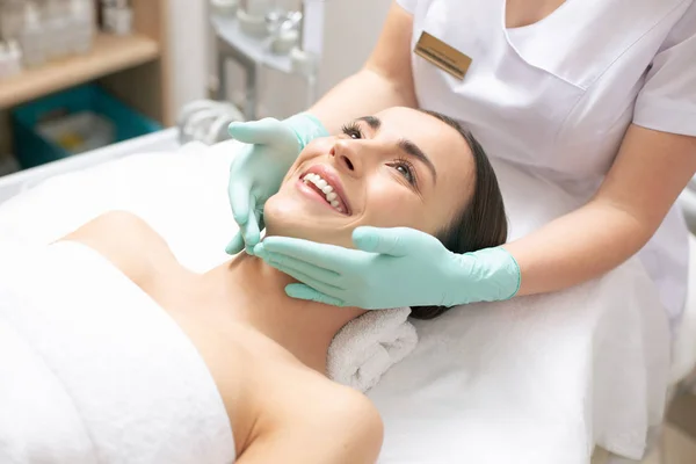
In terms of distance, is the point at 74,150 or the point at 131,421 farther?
the point at 74,150

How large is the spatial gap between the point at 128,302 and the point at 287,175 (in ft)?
0.97

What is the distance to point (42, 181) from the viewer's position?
1.54m

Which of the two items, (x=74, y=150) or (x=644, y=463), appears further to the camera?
(x=74, y=150)

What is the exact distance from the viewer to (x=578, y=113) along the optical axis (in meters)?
1.21

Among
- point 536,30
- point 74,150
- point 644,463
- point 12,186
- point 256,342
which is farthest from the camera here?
point 74,150

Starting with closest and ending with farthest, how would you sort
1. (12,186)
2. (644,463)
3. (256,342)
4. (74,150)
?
(256,342) → (12,186) → (644,463) → (74,150)

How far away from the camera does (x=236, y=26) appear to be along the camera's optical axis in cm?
202

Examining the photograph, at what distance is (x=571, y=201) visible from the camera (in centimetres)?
134

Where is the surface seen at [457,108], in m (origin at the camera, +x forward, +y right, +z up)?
(1.33, 0.19, 0.21)

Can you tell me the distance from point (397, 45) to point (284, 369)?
2.25 feet

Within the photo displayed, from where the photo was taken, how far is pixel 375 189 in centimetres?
105

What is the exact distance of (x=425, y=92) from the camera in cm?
137

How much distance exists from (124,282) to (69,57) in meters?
1.34

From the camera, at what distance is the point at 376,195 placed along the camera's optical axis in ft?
3.45

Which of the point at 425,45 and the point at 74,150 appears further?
the point at 74,150

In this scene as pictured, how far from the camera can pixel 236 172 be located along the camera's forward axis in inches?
47.3

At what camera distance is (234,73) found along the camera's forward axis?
2408 mm

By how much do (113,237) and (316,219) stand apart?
1.11 feet

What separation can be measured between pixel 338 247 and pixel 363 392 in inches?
10.0

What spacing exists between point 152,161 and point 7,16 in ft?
2.79

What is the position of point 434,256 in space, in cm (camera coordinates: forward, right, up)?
(101, 11, -3)

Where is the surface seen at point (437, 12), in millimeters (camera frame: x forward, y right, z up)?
(1311, 153, 374)
